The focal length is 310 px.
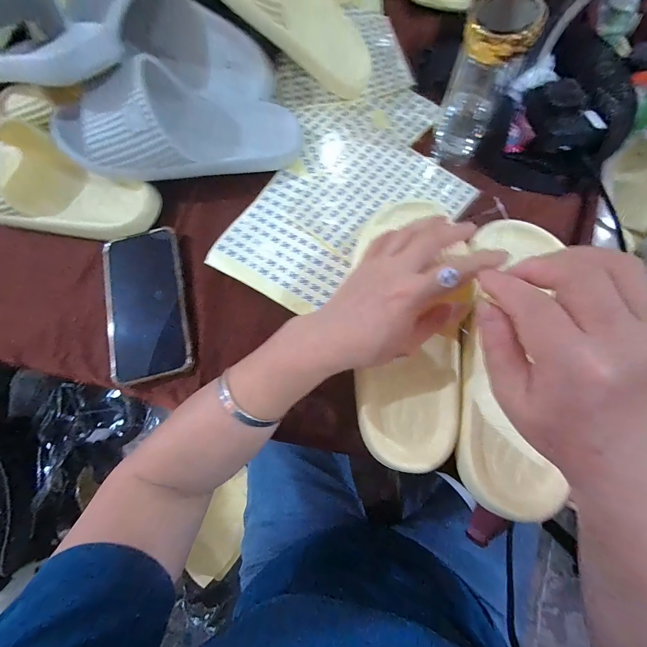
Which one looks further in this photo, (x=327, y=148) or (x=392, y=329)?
(x=327, y=148)

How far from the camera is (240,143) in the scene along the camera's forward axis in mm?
366

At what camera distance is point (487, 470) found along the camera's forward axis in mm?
246

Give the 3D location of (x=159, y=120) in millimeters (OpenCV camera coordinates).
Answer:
(-167, -207, 313)

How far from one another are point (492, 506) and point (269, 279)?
0.277 meters

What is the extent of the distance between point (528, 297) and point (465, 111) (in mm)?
297

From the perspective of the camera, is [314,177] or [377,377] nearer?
[377,377]

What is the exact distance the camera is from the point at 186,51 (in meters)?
0.437

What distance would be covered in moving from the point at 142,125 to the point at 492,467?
45.1cm

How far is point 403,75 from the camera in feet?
1.377

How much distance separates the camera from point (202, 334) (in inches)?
12.18

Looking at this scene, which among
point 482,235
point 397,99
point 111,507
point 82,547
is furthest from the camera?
point 397,99

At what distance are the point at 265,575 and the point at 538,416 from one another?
43.6 centimetres

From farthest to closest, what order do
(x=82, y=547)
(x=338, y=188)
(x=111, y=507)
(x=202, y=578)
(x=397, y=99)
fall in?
(x=202, y=578) → (x=397, y=99) → (x=338, y=188) → (x=111, y=507) → (x=82, y=547)

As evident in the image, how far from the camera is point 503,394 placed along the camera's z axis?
0.586 feet

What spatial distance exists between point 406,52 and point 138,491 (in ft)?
1.973

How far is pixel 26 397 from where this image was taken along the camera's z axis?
663mm

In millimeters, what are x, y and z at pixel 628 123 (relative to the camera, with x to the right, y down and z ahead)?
(348, -229, 351)

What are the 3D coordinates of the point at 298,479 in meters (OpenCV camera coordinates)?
(-0.036, 0.229, 0.451)

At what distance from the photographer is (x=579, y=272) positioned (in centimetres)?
15.5

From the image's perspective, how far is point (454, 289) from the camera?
0.209 m

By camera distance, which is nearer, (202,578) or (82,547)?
(82,547)

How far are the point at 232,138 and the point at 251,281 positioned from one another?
0.180 m
